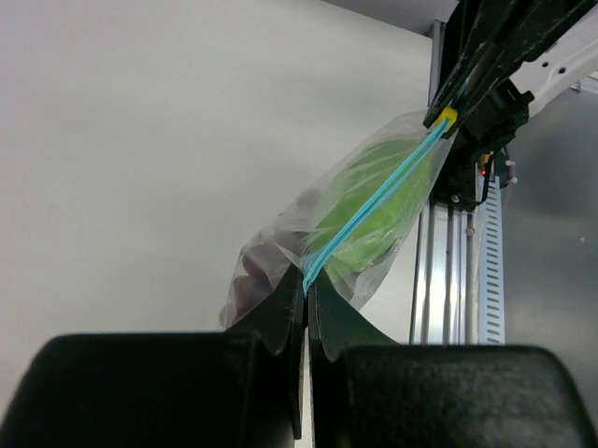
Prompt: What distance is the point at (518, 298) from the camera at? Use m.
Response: 0.511m

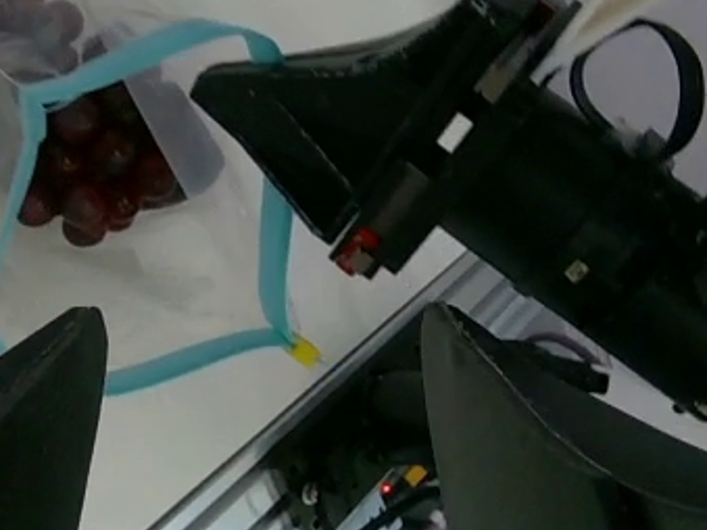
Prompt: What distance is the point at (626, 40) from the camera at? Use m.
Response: 0.663m

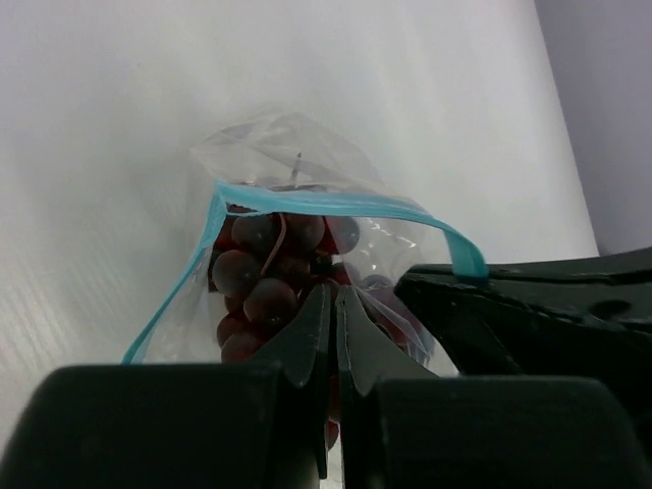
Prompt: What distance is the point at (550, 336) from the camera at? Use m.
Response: 0.118m

